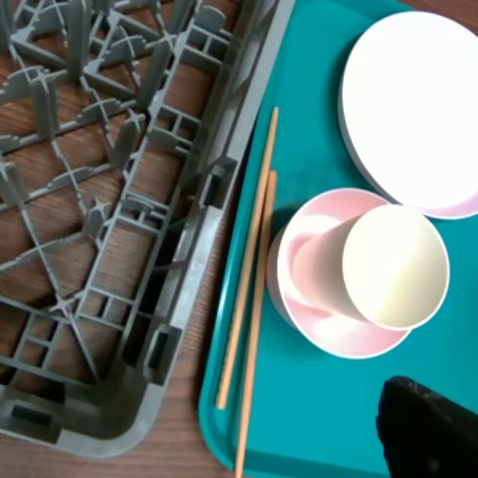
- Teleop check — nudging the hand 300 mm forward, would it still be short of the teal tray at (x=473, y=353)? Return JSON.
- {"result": false}
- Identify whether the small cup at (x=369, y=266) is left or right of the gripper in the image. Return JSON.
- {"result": "right"}
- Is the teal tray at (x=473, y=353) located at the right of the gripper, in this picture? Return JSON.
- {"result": true}
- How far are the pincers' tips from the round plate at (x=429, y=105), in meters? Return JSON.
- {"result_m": 0.404}
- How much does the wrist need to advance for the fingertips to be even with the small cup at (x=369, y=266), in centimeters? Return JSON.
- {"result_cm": 15.9}
